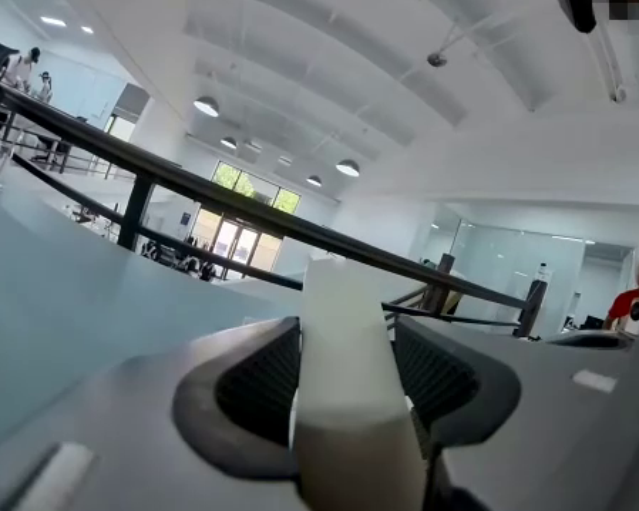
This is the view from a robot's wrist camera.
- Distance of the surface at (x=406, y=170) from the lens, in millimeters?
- roughly 4340 mm
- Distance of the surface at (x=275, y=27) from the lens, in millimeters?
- roughly 2462 mm
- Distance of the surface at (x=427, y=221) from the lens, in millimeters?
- roughly 3983 mm
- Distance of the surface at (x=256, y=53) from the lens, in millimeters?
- roughly 3178 mm
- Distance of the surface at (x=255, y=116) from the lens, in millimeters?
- roughly 5510 mm
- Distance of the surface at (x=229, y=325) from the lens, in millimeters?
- roughly 521 mm
